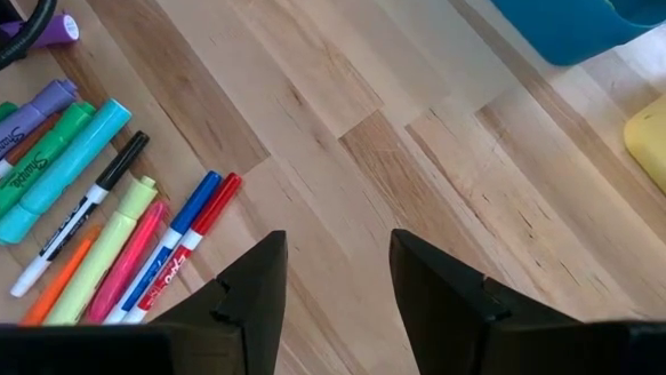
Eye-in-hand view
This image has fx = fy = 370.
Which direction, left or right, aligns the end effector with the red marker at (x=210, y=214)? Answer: left
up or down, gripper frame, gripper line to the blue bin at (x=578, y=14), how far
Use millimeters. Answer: up 73
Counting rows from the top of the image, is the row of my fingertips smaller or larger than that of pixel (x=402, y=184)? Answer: Larger.
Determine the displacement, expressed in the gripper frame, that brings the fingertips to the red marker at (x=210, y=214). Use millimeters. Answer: left 75, down 55 and forward 134
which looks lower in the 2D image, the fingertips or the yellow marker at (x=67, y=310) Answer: The yellow marker at (x=67, y=310).
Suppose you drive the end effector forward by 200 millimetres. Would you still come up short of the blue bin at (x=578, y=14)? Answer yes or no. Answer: No.
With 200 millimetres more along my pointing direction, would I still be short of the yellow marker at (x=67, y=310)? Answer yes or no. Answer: No.
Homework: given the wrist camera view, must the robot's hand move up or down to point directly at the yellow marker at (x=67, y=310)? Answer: down
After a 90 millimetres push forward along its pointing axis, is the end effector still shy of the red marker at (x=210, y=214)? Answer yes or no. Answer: Yes.
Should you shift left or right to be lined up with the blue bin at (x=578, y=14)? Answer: right
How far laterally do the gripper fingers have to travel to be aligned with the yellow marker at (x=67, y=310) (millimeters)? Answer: left 166
